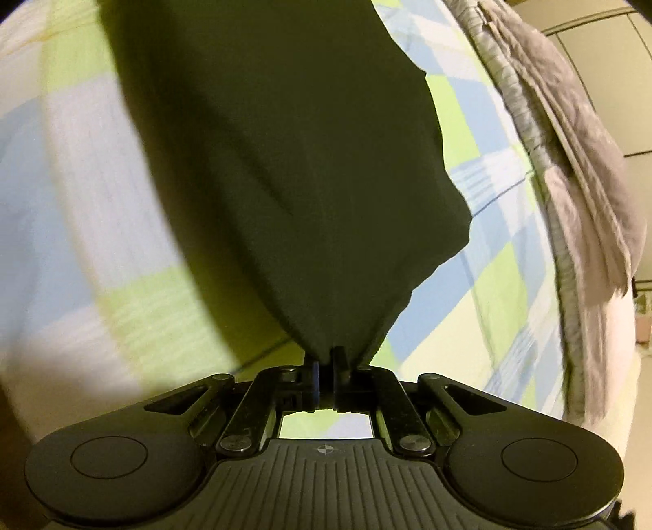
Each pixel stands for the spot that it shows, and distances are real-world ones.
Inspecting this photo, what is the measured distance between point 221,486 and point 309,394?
54 mm

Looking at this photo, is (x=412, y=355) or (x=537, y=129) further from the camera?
(x=537, y=129)

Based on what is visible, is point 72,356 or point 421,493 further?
point 72,356

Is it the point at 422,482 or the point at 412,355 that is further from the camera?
the point at 412,355

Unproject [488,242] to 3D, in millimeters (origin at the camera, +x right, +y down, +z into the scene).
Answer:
(237, -63, 386)

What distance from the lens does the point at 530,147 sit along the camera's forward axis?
0.572 metres

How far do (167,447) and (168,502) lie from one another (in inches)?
0.62

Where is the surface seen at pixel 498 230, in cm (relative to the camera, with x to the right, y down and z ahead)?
(27.7, -8.8, 41.5)

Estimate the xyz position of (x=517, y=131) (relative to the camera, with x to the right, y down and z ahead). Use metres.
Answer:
(0.488, -0.389, 0.571)

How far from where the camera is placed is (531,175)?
577mm

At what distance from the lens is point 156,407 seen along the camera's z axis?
6.9 centimetres

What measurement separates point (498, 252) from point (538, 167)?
418 mm

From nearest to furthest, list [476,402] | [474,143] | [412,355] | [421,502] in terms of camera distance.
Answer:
[421,502] < [476,402] < [412,355] < [474,143]

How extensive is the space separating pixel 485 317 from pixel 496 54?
61.7cm

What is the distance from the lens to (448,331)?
1.020ft

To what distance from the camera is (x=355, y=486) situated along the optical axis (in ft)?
0.148

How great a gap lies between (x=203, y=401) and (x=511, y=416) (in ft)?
0.263

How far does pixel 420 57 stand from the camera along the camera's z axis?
34.9cm

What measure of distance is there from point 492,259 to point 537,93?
50.7cm

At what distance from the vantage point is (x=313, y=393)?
0.096 m

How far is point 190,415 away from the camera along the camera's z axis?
0.065 m

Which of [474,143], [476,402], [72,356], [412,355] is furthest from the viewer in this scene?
[474,143]

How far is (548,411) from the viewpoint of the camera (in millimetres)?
604
